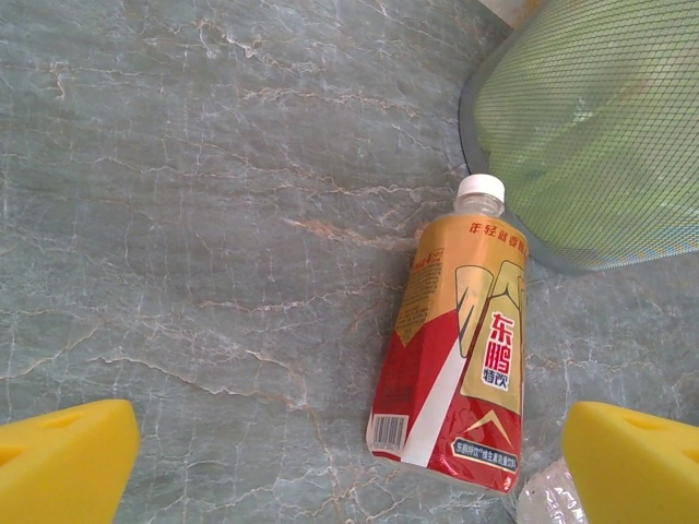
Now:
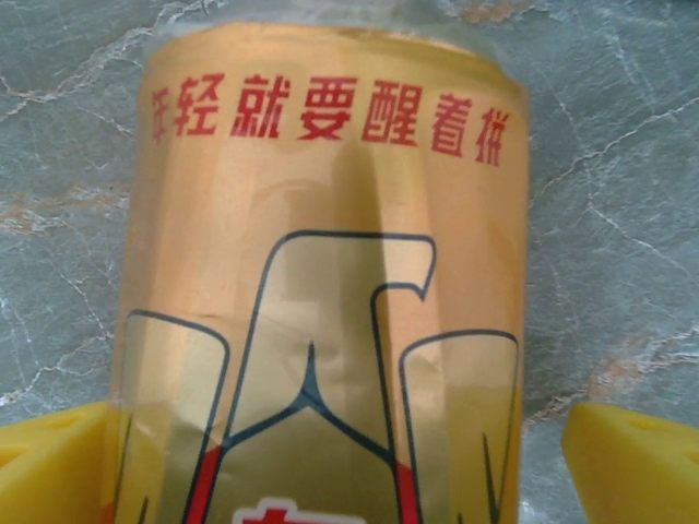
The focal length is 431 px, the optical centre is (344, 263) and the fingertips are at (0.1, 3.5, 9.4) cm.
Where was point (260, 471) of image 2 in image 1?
[496, 305]
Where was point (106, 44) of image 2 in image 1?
[371, 186]
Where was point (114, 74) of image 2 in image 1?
[371, 197]
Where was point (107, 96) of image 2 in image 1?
[368, 203]
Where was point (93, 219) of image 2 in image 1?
[352, 243]
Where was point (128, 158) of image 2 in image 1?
[371, 227]
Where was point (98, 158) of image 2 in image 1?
[359, 222]
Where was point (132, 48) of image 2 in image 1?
[380, 191]
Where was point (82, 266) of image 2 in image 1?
[343, 260]
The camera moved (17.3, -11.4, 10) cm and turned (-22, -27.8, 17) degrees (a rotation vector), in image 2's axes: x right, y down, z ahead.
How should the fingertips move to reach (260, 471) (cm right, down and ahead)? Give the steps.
Same point in image 1: (496, 305)
Lens distortion: small
With the camera's turn undone = (496, 305) rotated by (22, 27.8, -17) degrees = (814, 3)
Parallax in x = 814 - 260 = 554 px
Pixels from centre = 814 - 344 = 470 px
Depth = (focal length × move right - pixels from centre × move ahead) / parallax = (431 × 17.3 - 470 × 10) / 554 = (7456.3 - 4700) / 554 = 2756.3 / 554 = 5.0 cm
Right of the camera = (x - centre x) × depth / focal length = (260 - 344) × 5.0 / 431 = -1.0 cm
Down from the camera = (y - centre y) × depth / focal length = (471 - 263) × 5.0 / 431 = 2.4 cm
From the fingertips = (right, down, depth) - fingertips = (-1.0, 2.4, 5.0) - (0.1, 3.5, 9.4) = (-1.1, -1.1, -4.4) cm
Is that point where the fingertips would close? no
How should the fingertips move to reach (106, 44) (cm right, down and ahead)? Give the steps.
Same point in image 1: (371, 186)
Lens distortion: small
With the camera's turn undone = (371, 186) rotated by (22, 27.8, -17) degrees = (568, -86)
Parallax in x = 568 - 106 = 462 px
Pixels from centre = 568 - 344 = 224 px
Depth = (focal length × move right - pixels from centre × move ahead) / parallax = (431 × 17.3 - 224 × 10) / 462 = (7456.3 - 2240) / 462 = 5216.3 / 462 = 11.3 cm
Right of the camera = (x - centre x) × depth / focal length = (106 - 344) × 11.3 / 431 = -6.2 cm
Down from the camera = (y - centre y) × depth / focal length = (44 - 263) × 11.3 / 431 = -5.7 cm
From the fingertips = (right, down, depth) - fingertips = (-6.2, -5.7, 11.3) - (0.1, 3.5, 9.4) = (-6.3, -9.2, 1.9) cm
Is that point where the fingertips would close? no
